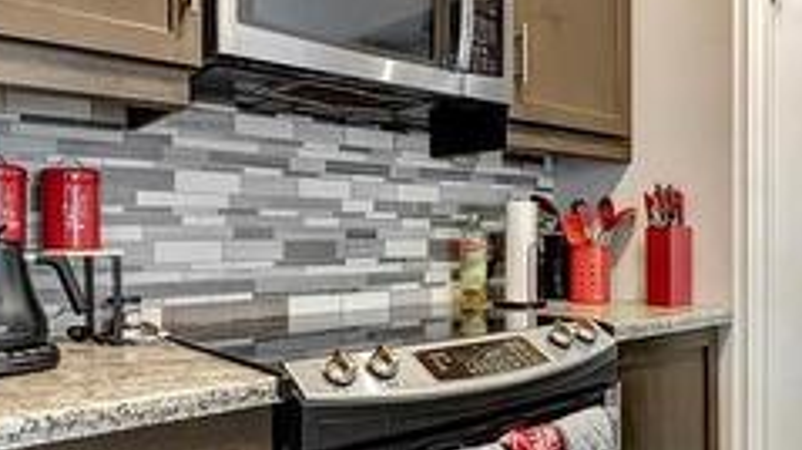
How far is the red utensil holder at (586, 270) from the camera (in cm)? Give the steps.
Edge pixels: (589, 240), (589, 306)
Real size ~ 19.5 cm
Apparent size = 306 - 240 = 66 px
Focal length ~ 880 px
Distance = focal length * real size / apparent size = 880 * 19.5 / 66 = 260.0 cm
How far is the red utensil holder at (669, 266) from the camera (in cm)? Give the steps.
Edge pixels: (668, 224), (668, 309)
Real size ~ 24.2 cm
Apparent size = 309 - 224 = 85 px
Distance = focal length * real size / apparent size = 880 * 24.2 / 85 = 250.5 cm
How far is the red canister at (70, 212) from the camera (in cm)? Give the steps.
Edge pixels: (69, 162), (69, 251)
Real size ~ 16.1 cm
Apparent size = 251 - 162 = 89 px
Distance = focal length * real size / apparent size = 880 * 16.1 / 89 = 159.2 cm
